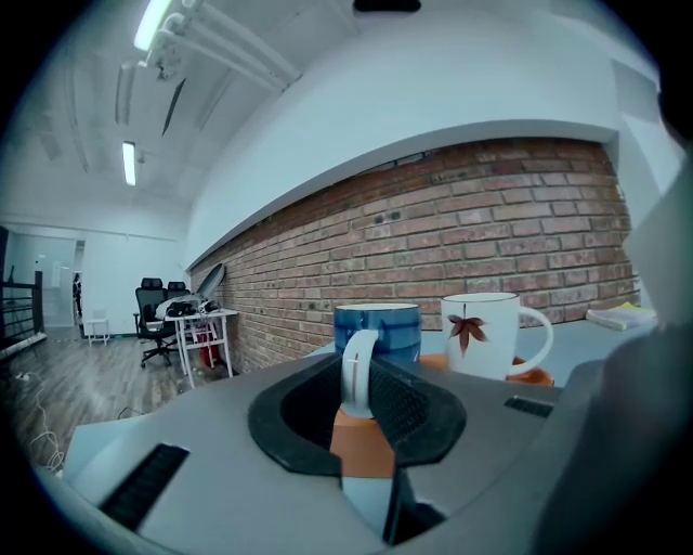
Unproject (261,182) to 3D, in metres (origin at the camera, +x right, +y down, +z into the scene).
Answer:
(-0.569, -0.605, 0.900)

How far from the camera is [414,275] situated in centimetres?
55.9

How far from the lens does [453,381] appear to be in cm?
6.5

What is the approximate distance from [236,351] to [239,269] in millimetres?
806

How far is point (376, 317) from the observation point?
116 millimetres

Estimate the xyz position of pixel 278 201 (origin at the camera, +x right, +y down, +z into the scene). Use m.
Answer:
(-0.388, -0.413, 0.813)

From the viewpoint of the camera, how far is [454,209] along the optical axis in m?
0.49

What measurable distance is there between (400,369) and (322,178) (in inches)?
30.45

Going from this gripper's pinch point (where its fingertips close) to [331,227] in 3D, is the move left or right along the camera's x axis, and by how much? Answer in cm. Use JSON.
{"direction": "left", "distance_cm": 9.2}

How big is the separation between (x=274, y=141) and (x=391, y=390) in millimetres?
1384

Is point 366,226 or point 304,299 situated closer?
point 366,226

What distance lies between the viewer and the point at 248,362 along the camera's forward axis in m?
1.19

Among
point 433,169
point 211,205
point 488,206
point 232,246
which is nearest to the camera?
point 488,206

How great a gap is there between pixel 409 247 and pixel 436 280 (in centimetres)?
15.0

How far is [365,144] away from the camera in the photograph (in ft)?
1.71

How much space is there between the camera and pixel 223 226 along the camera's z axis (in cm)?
123.1

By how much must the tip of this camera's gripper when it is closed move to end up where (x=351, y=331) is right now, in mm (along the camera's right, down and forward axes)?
(-7, -12, 9)

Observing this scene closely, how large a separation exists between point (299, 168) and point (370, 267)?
23.61 inches

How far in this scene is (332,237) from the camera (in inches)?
29.57

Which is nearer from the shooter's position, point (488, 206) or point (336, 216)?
point (488, 206)

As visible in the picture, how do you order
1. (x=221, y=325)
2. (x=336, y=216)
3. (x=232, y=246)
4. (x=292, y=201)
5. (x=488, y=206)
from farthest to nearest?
(x=232, y=246), (x=221, y=325), (x=292, y=201), (x=336, y=216), (x=488, y=206)

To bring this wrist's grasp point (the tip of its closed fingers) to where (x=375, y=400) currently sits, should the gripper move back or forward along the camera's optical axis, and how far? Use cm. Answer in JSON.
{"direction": "back", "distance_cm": 1.8}

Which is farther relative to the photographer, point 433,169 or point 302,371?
point 433,169

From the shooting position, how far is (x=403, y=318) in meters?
0.12

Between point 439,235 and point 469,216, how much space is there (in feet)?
0.41

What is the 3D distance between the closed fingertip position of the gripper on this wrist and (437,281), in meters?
0.50

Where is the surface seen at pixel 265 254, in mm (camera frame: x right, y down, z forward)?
(-573, -151, 1045)
